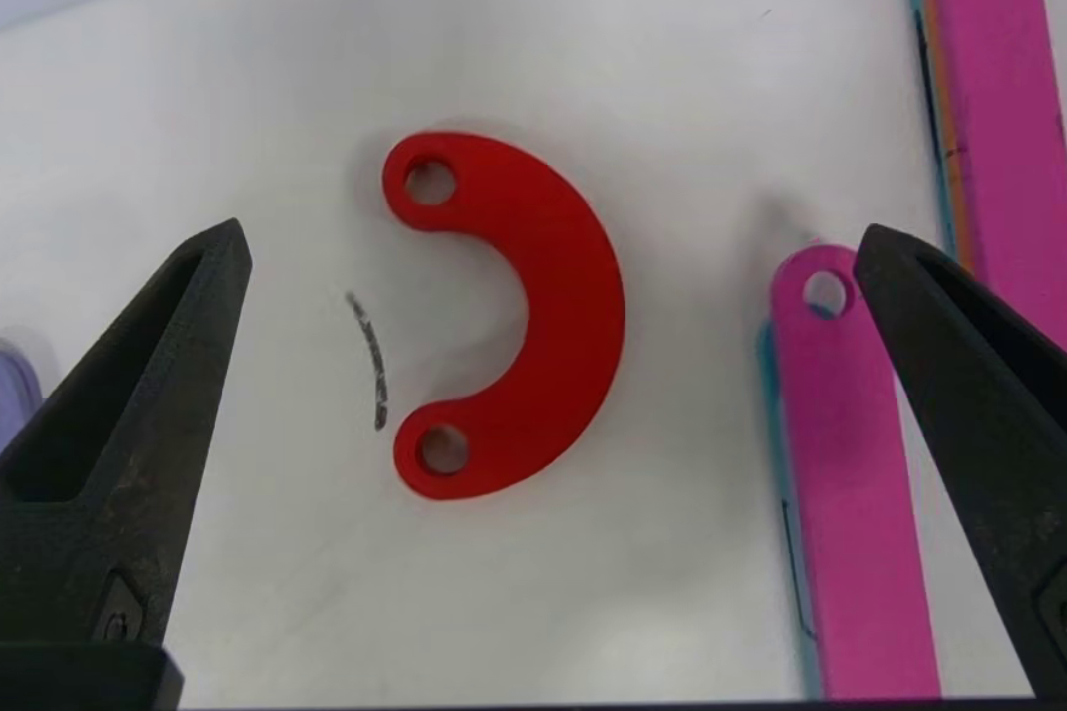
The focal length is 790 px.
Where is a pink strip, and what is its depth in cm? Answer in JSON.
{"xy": [834, 368], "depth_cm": 14.2}
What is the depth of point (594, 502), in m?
0.152
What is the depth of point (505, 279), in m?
0.155
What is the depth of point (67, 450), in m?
0.078
